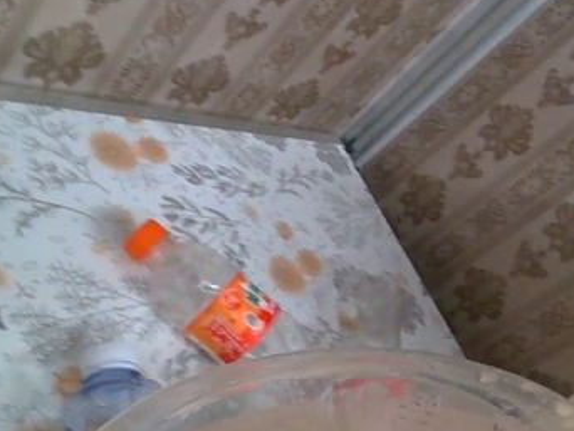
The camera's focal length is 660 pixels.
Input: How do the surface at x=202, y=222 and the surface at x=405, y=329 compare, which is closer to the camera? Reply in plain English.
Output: Measured from the camera, the closer of the surface at x=202, y=222 and the surface at x=405, y=329 is the surface at x=202, y=222.
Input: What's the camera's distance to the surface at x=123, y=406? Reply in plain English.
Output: The distance from the camera to the surface at x=123, y=406 comes out to 38.2 centimetres.
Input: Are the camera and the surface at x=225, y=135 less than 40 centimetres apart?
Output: No
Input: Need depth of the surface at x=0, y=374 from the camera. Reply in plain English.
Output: The camera sees the surface at x=0, y=374 at a depth of 37.4 centimetres.
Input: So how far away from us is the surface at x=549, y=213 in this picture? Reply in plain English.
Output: The distance from the camera to the surface at x=549, y=213 comes out to 71.6 centimetres.
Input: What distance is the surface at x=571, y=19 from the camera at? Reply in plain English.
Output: The distance from the camera to the surface at x=571, y=19 comes out to 70.0 centimetres.
